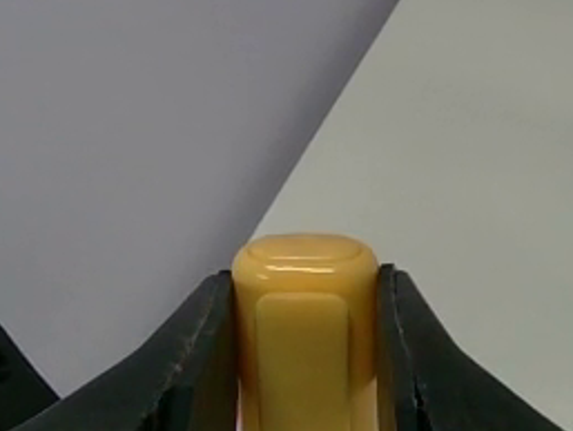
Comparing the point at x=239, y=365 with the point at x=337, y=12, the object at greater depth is the point at x=337, y=12.
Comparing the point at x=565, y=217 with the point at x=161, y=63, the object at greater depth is the point at x=161, y=63.
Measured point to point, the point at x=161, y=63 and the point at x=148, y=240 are 12.4 centimetres apart.
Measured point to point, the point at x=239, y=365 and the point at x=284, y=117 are 52.0 centimetres apart.
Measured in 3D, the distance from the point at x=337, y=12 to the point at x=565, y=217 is 25.4 centimetres.
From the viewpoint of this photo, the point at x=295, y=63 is 63.8 centimetres away.
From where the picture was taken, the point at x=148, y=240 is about 62.4 centimetres away.
